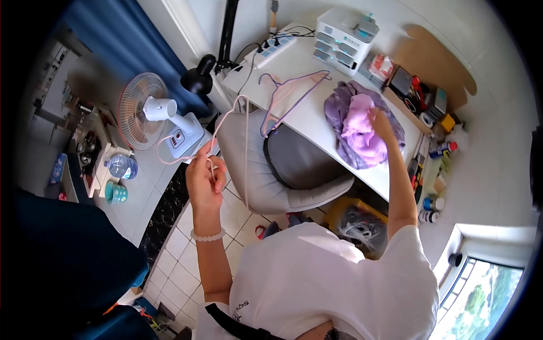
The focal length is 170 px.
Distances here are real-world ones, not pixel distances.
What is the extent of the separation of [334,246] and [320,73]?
26.12 inches

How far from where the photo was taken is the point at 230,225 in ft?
4.519

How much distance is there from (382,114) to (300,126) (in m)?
0.310

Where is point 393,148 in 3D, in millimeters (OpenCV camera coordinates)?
(281, -54, 363)

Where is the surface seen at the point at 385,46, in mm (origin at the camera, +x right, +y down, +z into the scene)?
(510, -602, 560)

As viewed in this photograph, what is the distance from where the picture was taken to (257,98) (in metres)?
0.651

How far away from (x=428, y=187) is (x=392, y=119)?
34.9 cm

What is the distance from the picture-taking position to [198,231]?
27.5 centimetres

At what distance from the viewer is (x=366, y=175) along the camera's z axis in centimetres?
59.5

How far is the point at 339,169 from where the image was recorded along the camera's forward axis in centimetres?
93.6

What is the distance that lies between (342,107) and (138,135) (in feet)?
3.015

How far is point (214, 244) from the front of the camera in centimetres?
28.9

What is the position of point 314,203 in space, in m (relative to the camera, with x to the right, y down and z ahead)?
(0.153, 0.146, 0.746)

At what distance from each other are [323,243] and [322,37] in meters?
0.706

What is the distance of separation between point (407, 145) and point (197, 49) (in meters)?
0.982

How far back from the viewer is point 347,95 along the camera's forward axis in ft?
1.861

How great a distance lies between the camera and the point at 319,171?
922mm

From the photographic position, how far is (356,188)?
127.4 centimetres
